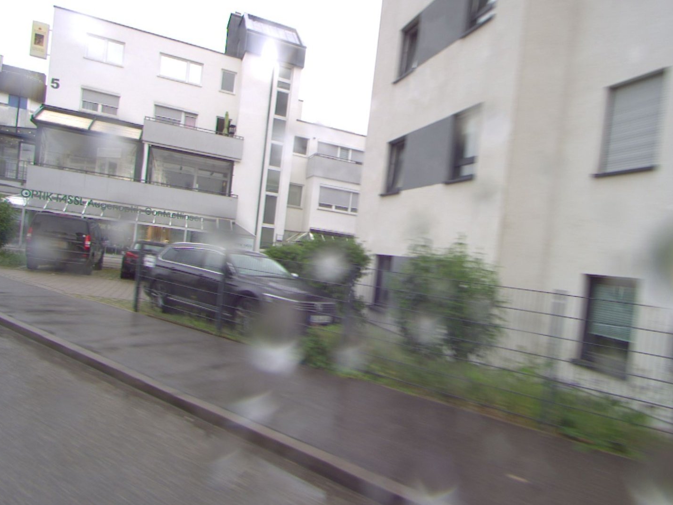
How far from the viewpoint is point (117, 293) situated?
43.1 feet

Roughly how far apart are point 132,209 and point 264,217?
743 centimetres

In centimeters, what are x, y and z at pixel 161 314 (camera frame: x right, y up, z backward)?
(-343, -118, -941)

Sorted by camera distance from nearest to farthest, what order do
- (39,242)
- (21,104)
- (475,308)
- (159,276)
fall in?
(475,308)
(159,276)
(39,242)
(21,104)

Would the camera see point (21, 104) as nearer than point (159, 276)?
No

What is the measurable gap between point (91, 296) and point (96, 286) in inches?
139

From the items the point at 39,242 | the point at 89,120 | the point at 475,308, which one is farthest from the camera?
the point at 89,120

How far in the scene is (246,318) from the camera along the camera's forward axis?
25.7 feet

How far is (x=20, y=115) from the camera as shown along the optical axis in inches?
1867

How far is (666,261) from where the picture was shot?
19.3 ft

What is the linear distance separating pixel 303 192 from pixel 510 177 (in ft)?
82.2

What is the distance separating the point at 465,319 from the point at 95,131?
26.1 metres

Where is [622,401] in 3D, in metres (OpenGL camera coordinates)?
(4.00, -2.00, -6.19)

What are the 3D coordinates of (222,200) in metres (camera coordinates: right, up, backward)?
(-6.72, 2.94, -28.43)

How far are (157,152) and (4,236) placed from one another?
12.8 metres

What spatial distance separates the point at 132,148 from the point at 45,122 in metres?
4.54

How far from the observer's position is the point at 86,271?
17029 mm

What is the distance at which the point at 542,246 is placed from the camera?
792cm

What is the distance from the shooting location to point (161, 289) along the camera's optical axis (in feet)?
31.9

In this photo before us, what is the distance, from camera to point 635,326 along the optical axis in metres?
6.45

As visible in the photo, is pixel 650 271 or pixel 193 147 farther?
pixel 193 147

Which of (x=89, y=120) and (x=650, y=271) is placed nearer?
(x=650, y=271)

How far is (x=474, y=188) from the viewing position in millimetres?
8415
